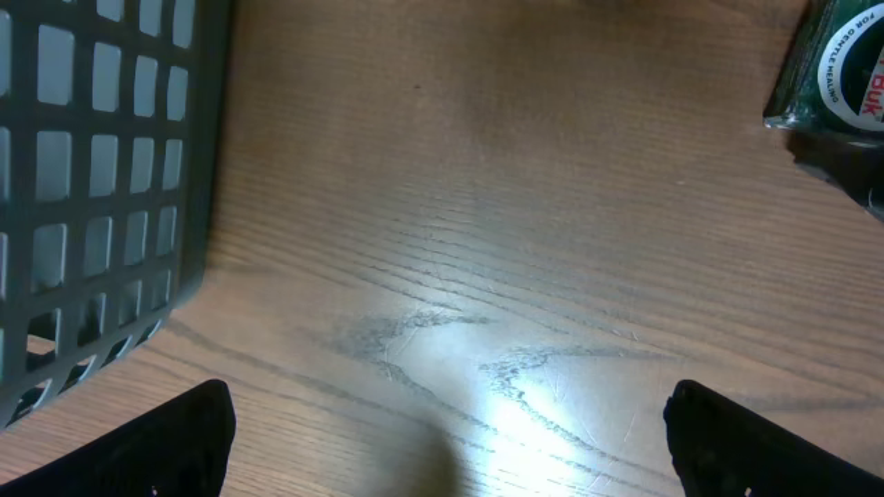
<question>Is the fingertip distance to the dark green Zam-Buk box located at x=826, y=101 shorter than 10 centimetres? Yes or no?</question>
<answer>no</answer>
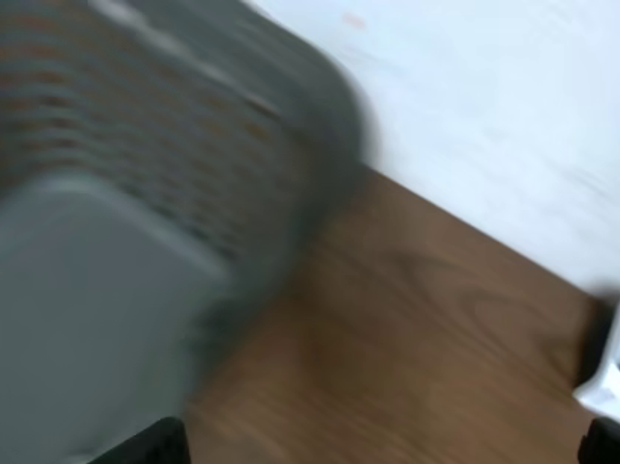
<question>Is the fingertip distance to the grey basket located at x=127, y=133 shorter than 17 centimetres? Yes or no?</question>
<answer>no</answer>
